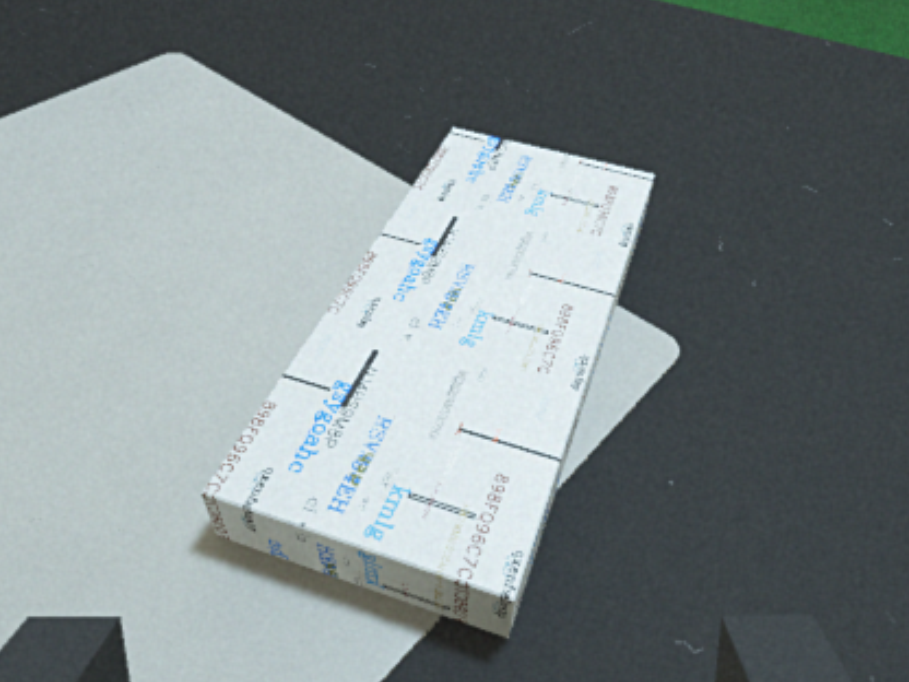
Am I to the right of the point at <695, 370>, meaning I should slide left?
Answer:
No
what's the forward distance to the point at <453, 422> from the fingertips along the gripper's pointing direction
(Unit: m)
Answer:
About 0.164 m along the axis.
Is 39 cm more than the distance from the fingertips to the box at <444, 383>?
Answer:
Yes
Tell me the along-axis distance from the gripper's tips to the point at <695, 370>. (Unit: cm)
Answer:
23.0 cm from the fingertips.
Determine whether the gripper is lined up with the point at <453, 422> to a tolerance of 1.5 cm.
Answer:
No
